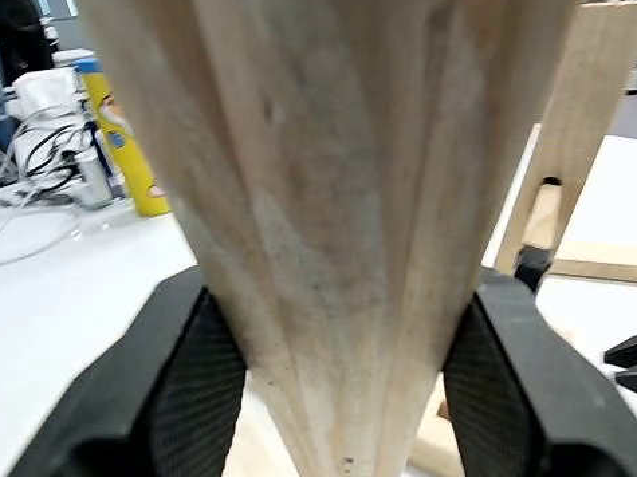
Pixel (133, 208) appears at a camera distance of 63.0cm.
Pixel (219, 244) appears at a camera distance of 6.2cm.
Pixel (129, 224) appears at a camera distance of 58.4cm.
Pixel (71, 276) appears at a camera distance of 48.2cm.
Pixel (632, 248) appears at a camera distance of 37.3cm.
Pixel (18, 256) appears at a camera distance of 54.1cm.
